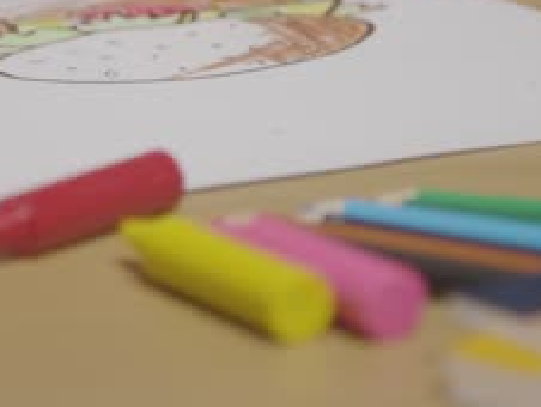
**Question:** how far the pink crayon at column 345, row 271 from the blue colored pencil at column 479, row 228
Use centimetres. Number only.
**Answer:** 6.1

